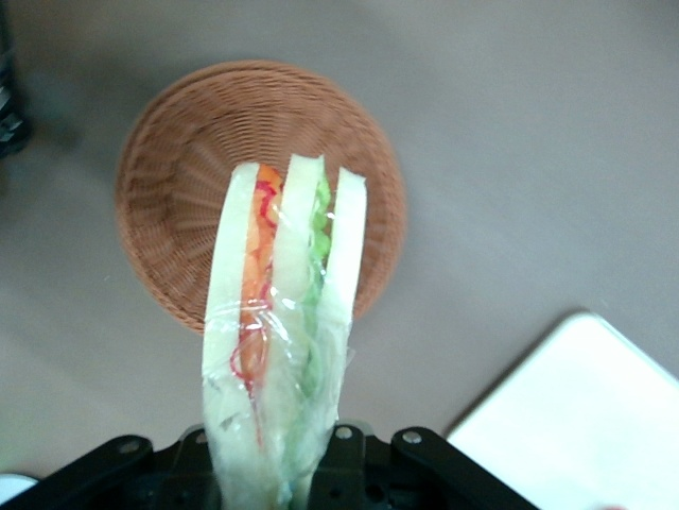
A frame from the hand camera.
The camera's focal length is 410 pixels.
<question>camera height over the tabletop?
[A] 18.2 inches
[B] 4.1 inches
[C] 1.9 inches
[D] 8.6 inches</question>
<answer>[A] 18.2 inches</answer>
